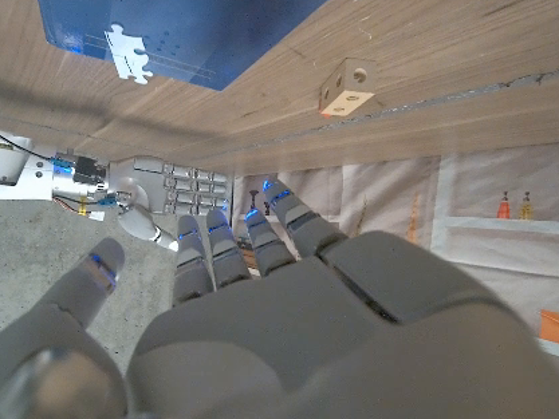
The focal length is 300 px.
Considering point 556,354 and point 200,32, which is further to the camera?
point 556,354

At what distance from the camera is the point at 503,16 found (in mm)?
243

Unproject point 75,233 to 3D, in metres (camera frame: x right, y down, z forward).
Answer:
(-0.581, 0.064, 0.769)

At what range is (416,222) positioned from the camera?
0.639 m

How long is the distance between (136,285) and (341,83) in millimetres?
860

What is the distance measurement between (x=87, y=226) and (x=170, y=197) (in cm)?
50.0

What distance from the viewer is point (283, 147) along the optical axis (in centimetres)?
61.6

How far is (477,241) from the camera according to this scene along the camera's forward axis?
570 mm

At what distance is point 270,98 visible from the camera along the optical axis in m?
0.387

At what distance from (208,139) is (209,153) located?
11.3cm

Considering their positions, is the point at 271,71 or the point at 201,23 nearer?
the point at 201,23

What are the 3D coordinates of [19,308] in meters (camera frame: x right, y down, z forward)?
(-0.686, 0.243, 0.687)

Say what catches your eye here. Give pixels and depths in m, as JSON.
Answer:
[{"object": "cube", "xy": [349, 90], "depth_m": 0.293}, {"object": "book", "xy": [193, 7], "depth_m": 0.191}]

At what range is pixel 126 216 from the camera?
42.1 cm

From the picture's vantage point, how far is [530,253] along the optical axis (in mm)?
526

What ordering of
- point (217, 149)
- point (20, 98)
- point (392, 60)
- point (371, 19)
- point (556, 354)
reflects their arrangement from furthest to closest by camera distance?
1. point (217, 149)
2. point (556, 354)
3. point (20, 98)
4. point (392, 60)
5. point (371, 19)

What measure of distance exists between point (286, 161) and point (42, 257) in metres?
0.695

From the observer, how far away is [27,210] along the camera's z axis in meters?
0.693
